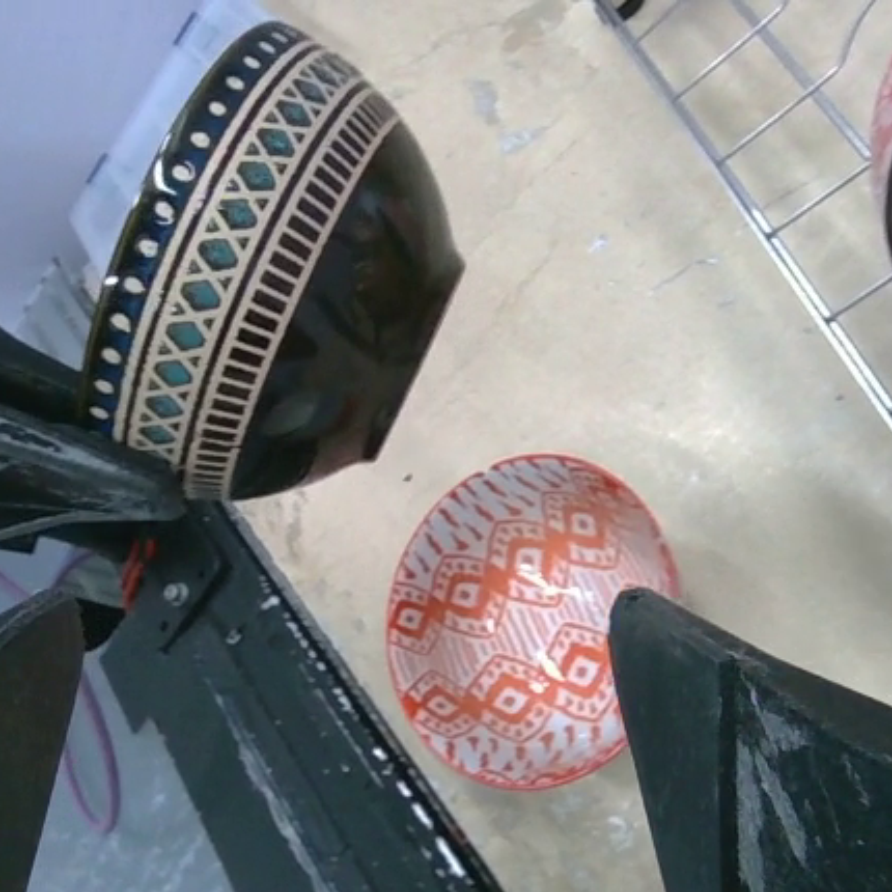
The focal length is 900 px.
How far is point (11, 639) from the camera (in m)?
0.119
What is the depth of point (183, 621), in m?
0.518
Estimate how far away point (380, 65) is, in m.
0.540
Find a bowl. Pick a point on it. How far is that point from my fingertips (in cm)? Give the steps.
Where the fingertips would meet: pixel (345, 605), depth ≈ 15.0 cm
Bowl: pixel (536, 540), depth ≈ 36.2 cm
Forward = object depth - fingertip depth = 36.2 - 15.0 = 21.2 cm
Right of the fingertips ≈ 7.4 cm
Down from the fingertips ≈ -0.4 cm
Distance = √(forward² + right² + down²) = √(21.2² + 7.4² + (-0.4)²) = 22.5 cm
